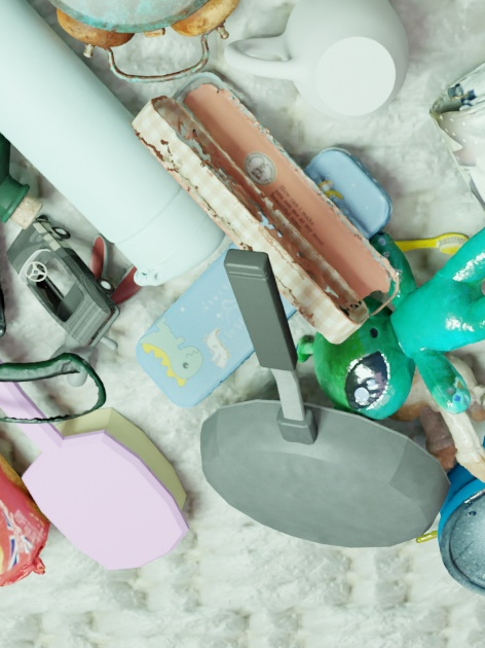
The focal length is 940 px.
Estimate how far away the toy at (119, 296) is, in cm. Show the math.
Opposite edges: (112, 243), (70, 385)
Actual size: about 10.2 cm
Size in pixels = sqrt((112 - 70)^2 + (385 - 243)^2) = 148 px
Depth = focal length * actual size / size in pixels = 940 * 10.2 / 148 = 64.8 cm
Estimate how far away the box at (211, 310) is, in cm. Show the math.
Opposite edges: (155, 385), (369, 173)
Actual size: about 20.0 cm
Size in pixels = sqrt((369 - 155)^2 + (385 - 173)^2) = 301 px
Depth = focal length * actual size / size in pixels = 940 * 20.0 / 301 = 62.5 cm
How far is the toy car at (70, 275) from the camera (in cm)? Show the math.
Opposite edges: (26, 226), (99, 341)
Actual size: about 8.9 cm
Size in pixels = sqrt((99 - 26)^2 + (341 - 226)^2) = 136 px
Depth = focal length * actual size / size in pixels = 940 * 8.9 / 136 = 61.5 cm
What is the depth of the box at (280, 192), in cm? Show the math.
Opposite edges: (160, 96), (366, 320)
Actual size: about 18.4 cm
Size in pixels = sqrt((366 - 160)^2 + (320 - 96)^2) = 304 px
Depth = focal length * actual size / size in pixels = 940 * 18.4 / 304 = 56.9 cm
